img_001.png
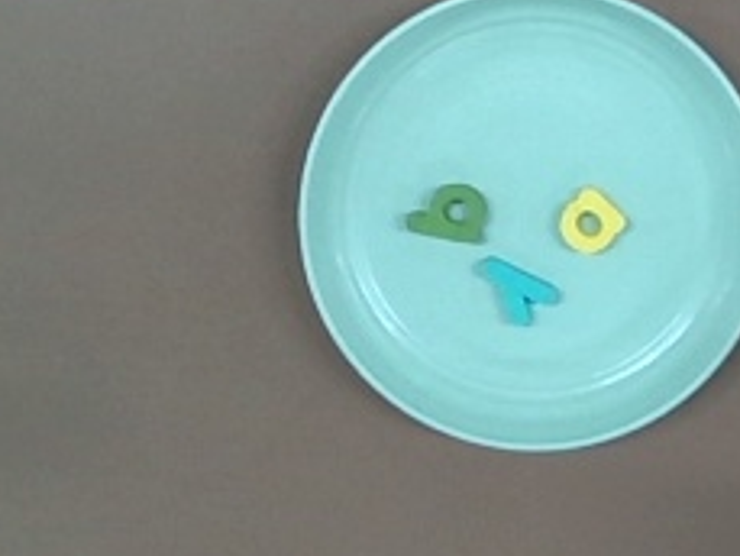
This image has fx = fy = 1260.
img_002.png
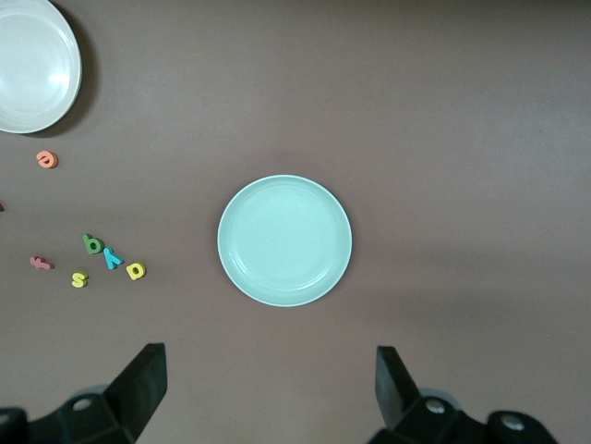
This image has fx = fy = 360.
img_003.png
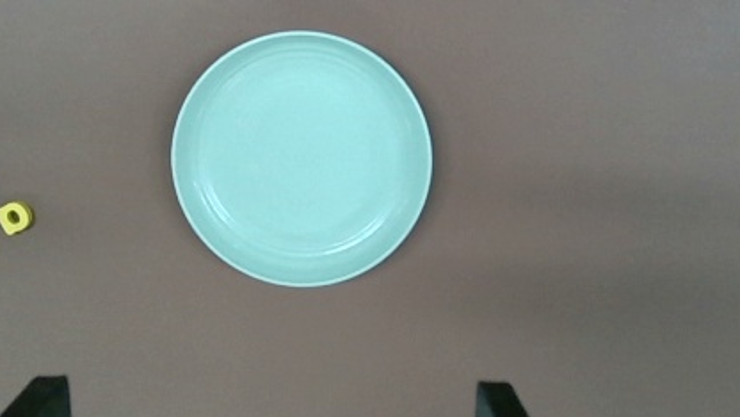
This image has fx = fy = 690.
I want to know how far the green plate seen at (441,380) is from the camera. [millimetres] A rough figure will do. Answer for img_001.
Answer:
The range from the camera to the green plate seen at (441,380) is 556 mm.
